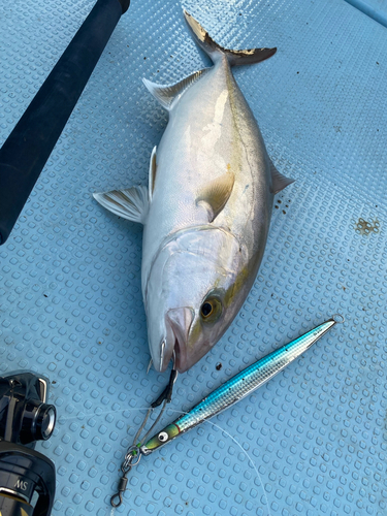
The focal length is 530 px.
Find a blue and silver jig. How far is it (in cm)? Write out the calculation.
Location: (220, 399)
Endpoints: (110, 501), (340, 315)
Size in the image = sqrt((340 - 110)^2 + (501 - 315)^2) = 296 px
Actual size ≈ 26.2 cm
Distance from the camera = focal length * actual size / size in the image = 530 * 26.2 / 296 = 46.9 cm
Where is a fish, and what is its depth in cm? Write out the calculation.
Location: (202, 206)
Endpoints: (181, 371), (218, 45)
Size in the image = sqrt((218 - 181)^2 + (371 - 45)^2) = 328 px
Actual size ≈ 28.9 cm
Distance from the camera = focal length * actual size / size in the image = 530 * 28.9 / 328 = 46.7 cm
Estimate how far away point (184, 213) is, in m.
0.460
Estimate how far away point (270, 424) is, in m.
0.483
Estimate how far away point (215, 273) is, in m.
0.436
